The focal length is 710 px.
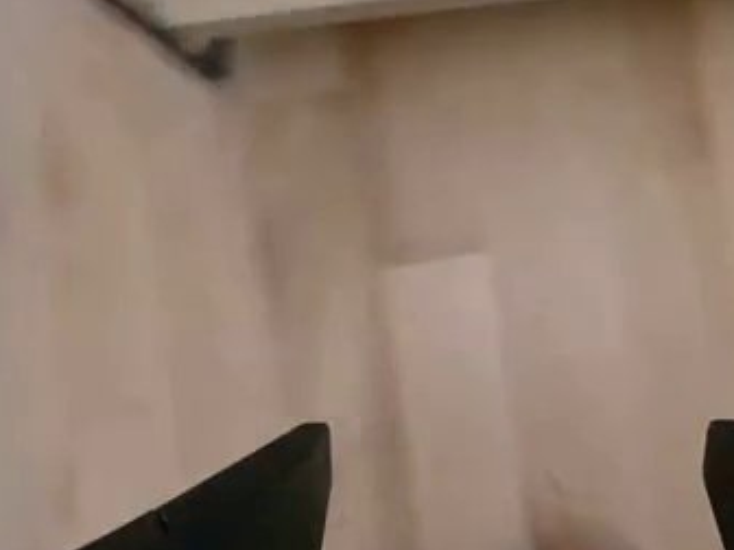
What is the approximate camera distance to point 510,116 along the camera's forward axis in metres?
0.281

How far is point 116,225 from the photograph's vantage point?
0.315m

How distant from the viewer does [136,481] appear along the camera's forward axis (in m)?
0.296

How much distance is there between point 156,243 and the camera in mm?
310

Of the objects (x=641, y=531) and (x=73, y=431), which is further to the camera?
(x=73, y=431)

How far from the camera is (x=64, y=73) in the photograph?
332 millimetres

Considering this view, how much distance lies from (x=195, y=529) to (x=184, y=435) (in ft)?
0.766

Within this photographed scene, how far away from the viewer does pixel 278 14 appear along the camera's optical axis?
278 mm

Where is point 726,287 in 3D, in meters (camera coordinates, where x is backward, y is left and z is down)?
(-0.251, -0.135, 0.004)

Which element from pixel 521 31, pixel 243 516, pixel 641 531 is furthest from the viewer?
pixel 521 31

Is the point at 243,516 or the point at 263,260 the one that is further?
the point at 263,260

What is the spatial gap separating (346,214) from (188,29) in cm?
9.3

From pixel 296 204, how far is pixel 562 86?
4.60 inches

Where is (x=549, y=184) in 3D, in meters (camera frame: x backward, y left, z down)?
(-0.273, -0.072, -0.035)

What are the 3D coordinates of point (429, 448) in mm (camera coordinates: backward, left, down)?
(-269, -25, 67)

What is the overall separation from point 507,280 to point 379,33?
0.379ft

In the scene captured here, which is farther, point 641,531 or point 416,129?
point 416,129

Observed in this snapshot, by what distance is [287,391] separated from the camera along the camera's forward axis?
287 millimetres

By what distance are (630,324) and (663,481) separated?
0.197 ft

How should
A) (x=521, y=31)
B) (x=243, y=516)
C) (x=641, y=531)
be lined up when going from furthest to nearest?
(x=521, y=31)
(x=641, y=531)
(x=243, y=516)

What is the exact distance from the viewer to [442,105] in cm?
28.8

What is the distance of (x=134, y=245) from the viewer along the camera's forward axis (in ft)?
1.023
